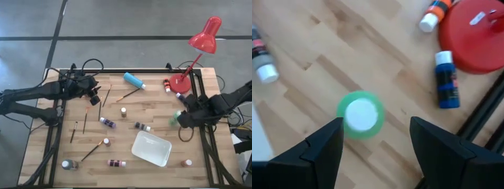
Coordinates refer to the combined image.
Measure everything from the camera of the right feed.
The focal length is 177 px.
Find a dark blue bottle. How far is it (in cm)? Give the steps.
Location: (446, 81)
Opposite edges: (443, 51), (449, 108)
Span in the image = sqrt((449 - 443)^2 + (108 - 51)^2) = 57 px
Real span: about 10.0 cm
Depth = focal length * real span / span in the image = 177 * 10.0 / 57 = 31.1 cm
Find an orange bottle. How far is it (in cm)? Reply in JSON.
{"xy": [433, 14], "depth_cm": 30.9}
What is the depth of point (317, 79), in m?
0.31
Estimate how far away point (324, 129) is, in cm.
8.6
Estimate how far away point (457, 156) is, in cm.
6.2
